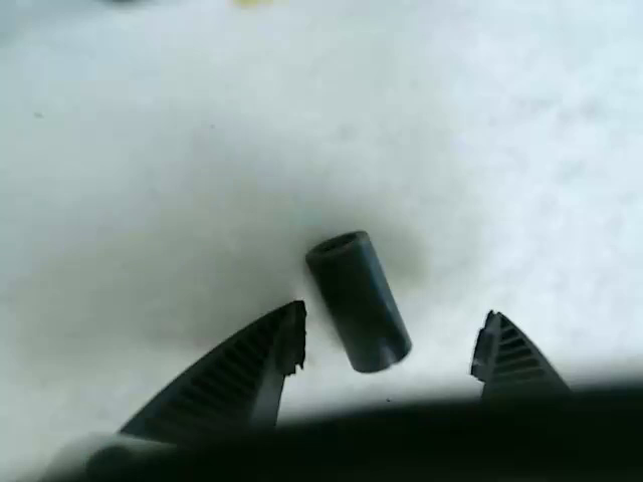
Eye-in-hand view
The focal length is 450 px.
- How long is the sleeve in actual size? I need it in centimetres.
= 3.7
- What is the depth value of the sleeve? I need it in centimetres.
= 11.6
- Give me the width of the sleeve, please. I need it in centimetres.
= 1.8
